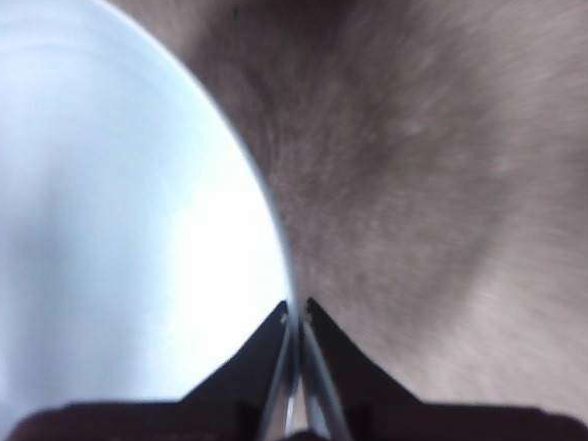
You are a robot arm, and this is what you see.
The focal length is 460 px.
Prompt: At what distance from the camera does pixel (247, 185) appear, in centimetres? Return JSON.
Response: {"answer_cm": 15.5}

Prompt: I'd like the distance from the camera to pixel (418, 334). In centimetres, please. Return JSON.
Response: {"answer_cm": 20.2}

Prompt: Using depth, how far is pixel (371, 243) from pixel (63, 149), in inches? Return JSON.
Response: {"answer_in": 5.2}

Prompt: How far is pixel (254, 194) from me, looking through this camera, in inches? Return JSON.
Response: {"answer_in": 6.1}

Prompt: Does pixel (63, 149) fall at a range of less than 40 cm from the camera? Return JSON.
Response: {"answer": true}

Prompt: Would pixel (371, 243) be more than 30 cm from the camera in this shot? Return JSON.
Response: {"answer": false}

